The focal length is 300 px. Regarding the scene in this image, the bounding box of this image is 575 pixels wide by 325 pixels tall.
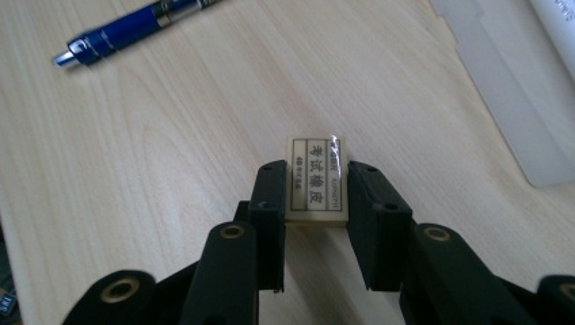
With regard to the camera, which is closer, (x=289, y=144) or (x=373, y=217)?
(x=373, y=217)

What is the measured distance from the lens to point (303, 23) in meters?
0.153

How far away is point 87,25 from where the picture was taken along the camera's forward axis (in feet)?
0.525

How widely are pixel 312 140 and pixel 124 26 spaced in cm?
12.0

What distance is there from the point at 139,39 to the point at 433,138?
0.502 feet

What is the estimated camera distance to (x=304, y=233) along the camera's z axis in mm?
113

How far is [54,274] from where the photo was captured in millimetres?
113

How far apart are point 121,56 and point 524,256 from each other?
7.80 inches

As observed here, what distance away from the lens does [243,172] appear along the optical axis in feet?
0.408

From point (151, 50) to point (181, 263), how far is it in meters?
0.108

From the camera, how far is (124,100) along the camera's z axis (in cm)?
14.1

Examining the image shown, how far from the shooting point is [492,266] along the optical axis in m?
0.105

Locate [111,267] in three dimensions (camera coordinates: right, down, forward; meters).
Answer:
(-0.068, 0.041, 0.113)

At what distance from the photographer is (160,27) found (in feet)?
0.501

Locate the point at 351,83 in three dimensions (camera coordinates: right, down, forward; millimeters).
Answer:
(30, -37, 137)

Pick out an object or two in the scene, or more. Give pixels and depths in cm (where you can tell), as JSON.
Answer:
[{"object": "small cream eraser", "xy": [315, 168], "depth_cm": 8.9}, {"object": "open clear pencil case", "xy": [509, 102]}, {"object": "blue pen", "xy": [128, 31], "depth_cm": 14.7}]

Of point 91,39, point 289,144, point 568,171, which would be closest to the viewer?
point 289,144

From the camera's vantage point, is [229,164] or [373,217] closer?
[373,217]
